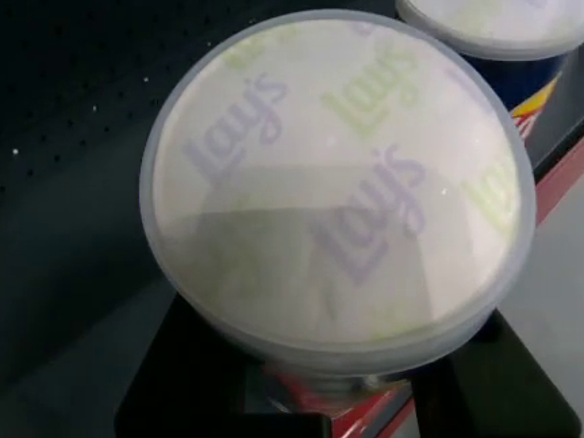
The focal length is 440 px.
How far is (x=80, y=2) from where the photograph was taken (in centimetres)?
32.2

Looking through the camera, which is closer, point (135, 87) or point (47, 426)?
point (47, 426)

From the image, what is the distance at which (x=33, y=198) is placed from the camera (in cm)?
37.8

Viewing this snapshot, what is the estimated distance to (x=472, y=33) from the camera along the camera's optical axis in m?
0.14

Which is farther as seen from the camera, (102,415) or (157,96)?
(157,96)

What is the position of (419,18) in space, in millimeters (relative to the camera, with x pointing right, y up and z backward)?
(44, 68, -150)

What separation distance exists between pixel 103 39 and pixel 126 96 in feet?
0.20

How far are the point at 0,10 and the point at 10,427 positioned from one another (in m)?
0.27

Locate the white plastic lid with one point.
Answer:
[335, 177]

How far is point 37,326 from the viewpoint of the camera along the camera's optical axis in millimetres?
308

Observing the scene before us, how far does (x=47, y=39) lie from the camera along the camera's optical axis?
323 mm

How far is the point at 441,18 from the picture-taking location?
0.15 meters

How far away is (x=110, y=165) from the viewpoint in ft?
1.31

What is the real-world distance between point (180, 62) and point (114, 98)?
74 mm

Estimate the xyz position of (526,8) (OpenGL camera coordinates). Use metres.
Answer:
(0.077, 0.069, -0.144)

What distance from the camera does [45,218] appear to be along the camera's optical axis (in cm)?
36.6

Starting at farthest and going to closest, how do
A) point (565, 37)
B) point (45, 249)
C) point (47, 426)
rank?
point (45, 249)
point (47, 426)
point (565, 37)

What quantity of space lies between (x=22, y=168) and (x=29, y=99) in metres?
0.06
